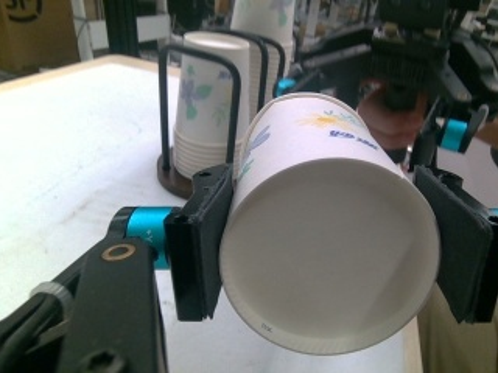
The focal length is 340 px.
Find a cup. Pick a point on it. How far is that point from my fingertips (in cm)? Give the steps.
Where the fingertips would meet: pixel (321, 208), depth: about 11.4 cm
Cup: pixel (330, 249), depth: about 8.1 cm
Forward = object depth - fingertip depth = 8.1 - 11.4 = -3.3 cm
Right of the fingertips: about 0.0 cm
Down from the fingertips: about 0.8 cm
Total distance = sqrt(forward^2 + right^2 + down^2) = sqrt((-3.3)^2 + 0.0^2 + 0.8^2) = 3.4 cm
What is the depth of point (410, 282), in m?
0.083
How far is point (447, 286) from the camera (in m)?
0.084
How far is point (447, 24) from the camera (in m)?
0.209
